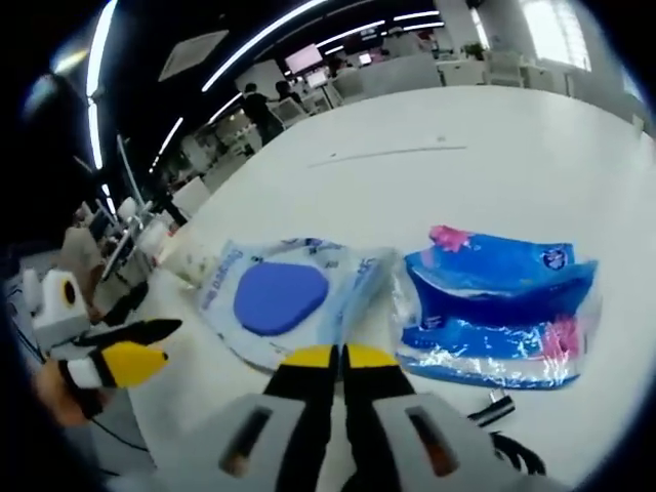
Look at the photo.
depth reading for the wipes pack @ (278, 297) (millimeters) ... 177
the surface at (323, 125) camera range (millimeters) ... 643
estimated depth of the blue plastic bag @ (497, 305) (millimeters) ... 94
